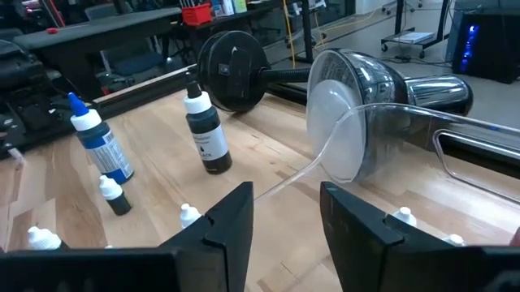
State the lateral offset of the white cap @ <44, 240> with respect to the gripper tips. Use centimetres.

left: 20.1 centimetres

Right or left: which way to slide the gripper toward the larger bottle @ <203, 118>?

left

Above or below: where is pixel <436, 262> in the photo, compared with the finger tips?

below

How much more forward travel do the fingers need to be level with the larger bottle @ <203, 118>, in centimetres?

18.0 centimetres

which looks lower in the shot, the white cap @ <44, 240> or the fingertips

the white cap @ <44, 240>

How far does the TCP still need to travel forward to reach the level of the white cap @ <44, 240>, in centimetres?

8.6 centimetres

